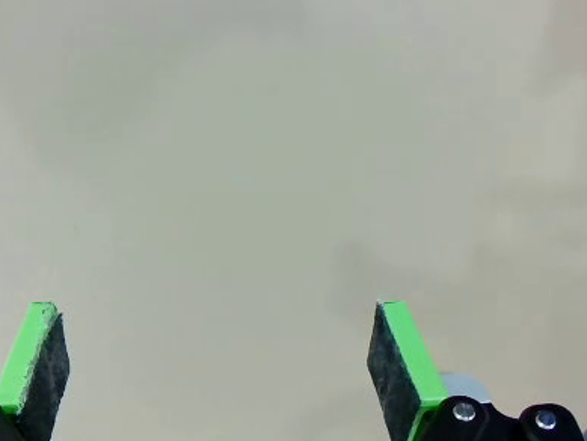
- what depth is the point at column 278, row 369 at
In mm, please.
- roughly 375 millimetres
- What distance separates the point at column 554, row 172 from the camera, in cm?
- roughly 40.0 centimetres
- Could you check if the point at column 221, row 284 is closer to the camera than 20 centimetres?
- no
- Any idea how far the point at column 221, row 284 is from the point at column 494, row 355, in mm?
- roughly 211 millimetres
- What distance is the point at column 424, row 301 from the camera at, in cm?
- roughly 38.6 centimetres
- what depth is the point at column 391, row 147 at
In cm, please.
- roughly 39.0 centimetres
